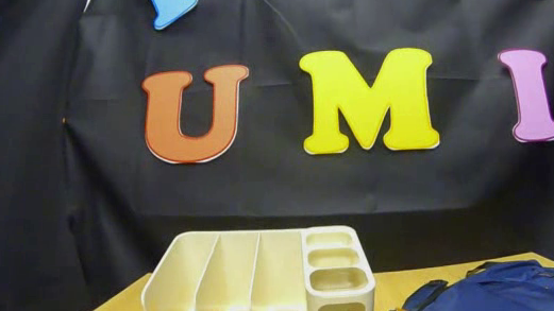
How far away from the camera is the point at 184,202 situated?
2.757 feet

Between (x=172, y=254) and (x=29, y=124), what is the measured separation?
610mm

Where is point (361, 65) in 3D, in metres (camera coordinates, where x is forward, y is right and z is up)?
(0.820, 0.211, 0.268)

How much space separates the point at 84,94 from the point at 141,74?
19.4cm

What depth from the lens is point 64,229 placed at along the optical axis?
2.645ft

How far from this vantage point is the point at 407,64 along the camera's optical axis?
799 mm

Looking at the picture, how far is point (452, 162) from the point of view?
2.501ft

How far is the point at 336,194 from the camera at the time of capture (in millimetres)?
799

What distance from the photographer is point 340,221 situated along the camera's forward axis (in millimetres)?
786

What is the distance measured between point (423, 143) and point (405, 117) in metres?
0.088

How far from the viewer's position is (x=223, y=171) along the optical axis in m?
0.842

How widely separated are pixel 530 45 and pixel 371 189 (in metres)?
0.675

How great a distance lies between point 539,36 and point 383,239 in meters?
0.816

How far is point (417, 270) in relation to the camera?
764 mm

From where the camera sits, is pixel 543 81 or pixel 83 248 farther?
pixel 83 248

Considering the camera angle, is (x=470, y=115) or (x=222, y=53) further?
(x=222, y=53)

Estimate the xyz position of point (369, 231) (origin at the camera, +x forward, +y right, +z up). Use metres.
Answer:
(0.777, 0.224, -0.212)

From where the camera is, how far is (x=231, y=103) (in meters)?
0.864

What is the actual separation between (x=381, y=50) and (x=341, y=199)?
1.486ft

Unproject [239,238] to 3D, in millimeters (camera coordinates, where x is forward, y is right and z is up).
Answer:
(628, -74, -180)
